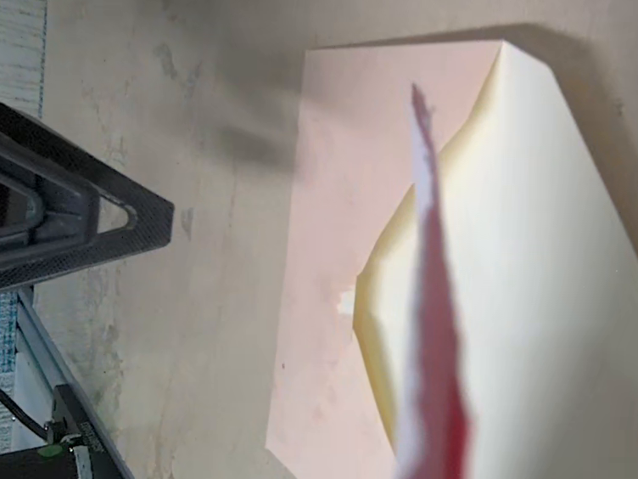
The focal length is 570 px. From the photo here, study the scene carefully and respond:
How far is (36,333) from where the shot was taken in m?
0.661

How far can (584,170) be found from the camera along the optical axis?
0.132 m

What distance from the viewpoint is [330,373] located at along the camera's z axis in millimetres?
223

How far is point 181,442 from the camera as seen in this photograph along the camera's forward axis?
347mm

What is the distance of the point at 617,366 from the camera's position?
0.124m

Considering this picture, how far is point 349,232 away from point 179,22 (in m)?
0.197

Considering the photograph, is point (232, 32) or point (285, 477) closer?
point (285, 477)

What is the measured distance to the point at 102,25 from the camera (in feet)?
1.542

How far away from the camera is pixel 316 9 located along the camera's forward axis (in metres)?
0.233

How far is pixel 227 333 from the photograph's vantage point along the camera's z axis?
299mm

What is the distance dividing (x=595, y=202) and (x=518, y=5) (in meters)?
0.056

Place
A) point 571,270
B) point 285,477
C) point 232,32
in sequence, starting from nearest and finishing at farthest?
point 571,270
point 285,477
point 232,32

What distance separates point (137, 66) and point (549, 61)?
0.323 metres

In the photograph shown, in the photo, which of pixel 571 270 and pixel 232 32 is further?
pixel 232 32

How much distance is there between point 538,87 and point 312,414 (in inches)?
5.87

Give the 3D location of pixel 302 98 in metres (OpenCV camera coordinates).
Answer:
(-0.004, -0.053, 0.240)

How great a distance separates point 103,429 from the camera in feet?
1.543

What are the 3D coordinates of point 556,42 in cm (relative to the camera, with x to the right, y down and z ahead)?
(6.2, -4.8, 13.9)

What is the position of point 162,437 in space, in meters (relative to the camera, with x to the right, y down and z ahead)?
(-0.089, 0.112, 0.372)

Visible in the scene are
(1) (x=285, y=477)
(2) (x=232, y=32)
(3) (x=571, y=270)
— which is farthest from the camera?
(2) (x=232, y=32)

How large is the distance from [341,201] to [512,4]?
0.092m

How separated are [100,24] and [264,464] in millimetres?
347
